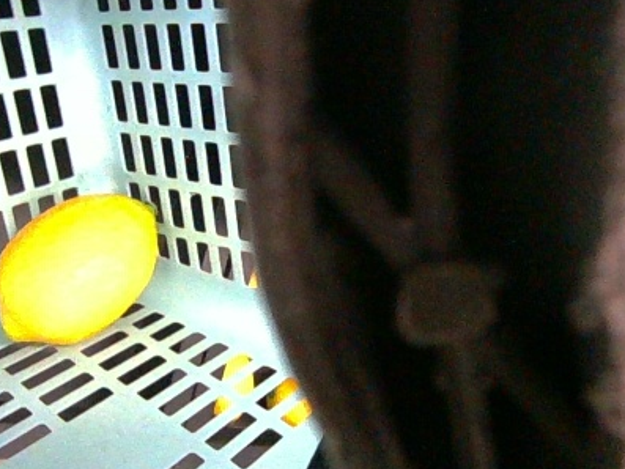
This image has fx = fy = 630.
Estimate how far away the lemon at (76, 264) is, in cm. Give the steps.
True size ≈ 6.8 cm
Opposite edges: (76, 197), (76, 342)
Size in the image = 342 - 197 = 145 px
Depth = focal length · true size / size in the image = 630 · 6.8 / 145 = 29.5 cm
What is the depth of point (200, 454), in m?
0.236
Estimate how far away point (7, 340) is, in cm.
30.2
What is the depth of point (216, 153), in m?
0.285
